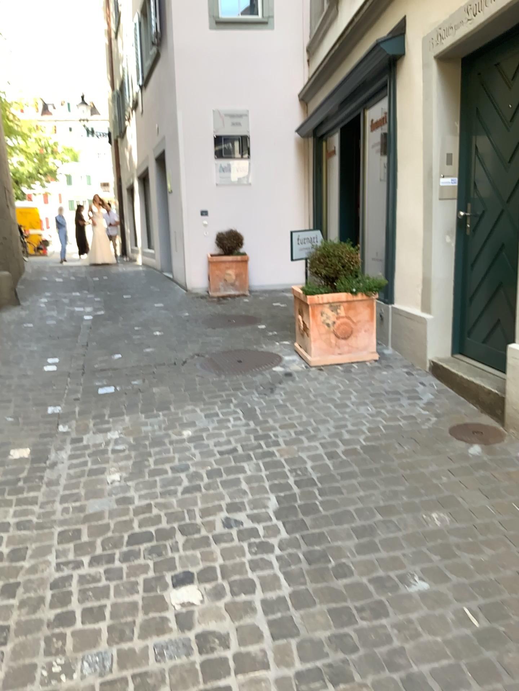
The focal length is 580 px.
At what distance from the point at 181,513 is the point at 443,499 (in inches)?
45.6

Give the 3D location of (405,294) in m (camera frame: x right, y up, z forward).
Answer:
(1.14, 0.39, 4.57)

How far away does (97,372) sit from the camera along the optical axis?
4.66 meters

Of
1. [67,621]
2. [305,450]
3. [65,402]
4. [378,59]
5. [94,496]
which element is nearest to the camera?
[67,621]

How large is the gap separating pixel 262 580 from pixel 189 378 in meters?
2.43

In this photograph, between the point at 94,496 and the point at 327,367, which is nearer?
the point at 94,496

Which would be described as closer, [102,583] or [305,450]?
[102,583]

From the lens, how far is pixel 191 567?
221 centimetres

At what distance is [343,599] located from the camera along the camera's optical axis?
2.01 m

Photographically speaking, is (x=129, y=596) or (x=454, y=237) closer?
(x=129, y=596)

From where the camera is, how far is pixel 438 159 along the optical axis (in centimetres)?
395

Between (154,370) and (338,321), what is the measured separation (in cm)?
151

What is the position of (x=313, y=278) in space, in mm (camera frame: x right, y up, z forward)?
(420, 519, 4605)

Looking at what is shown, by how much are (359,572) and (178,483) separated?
103 cm

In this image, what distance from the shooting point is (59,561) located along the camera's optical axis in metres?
2.27

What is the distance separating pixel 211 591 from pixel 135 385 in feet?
7.85

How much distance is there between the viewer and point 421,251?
4195mm

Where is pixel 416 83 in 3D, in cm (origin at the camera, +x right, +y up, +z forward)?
(110, 184, 412)

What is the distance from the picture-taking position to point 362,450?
3053mm

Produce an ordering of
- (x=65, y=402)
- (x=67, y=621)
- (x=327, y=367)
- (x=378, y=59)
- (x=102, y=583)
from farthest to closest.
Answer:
(x=378, y=59) > (x=327, y=367) > (x=65, y=402) > (x=102, y=583) > (x=67, y=621)

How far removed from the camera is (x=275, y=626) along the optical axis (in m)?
1.90

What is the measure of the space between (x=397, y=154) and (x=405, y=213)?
48 cm

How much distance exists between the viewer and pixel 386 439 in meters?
3.17
